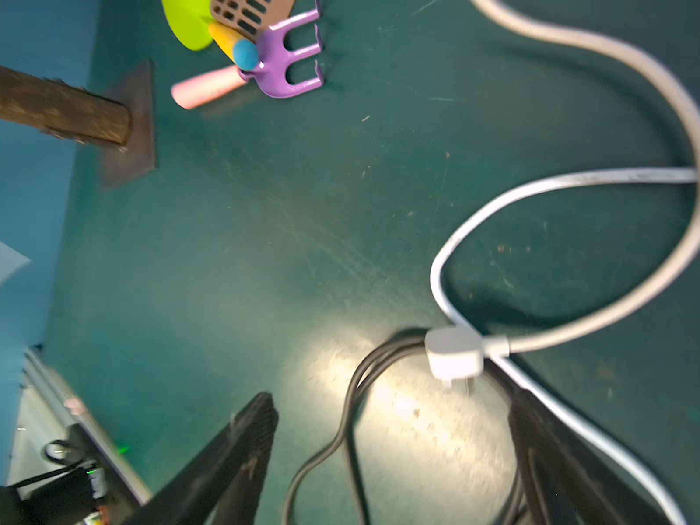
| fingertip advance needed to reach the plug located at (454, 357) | 7.1 cm |
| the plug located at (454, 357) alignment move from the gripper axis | right by 4.0 cm, down by 5.0 cm |
